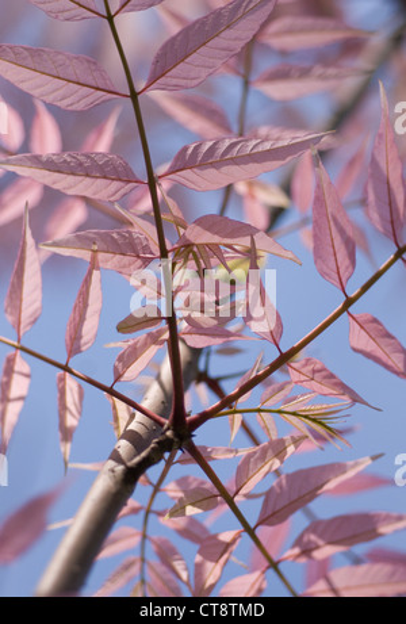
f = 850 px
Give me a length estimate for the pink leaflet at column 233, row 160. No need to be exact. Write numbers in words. eight centimetres
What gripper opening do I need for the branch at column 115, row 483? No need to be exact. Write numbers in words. two centimetres
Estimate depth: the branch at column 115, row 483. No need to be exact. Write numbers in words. forty-four centimetres
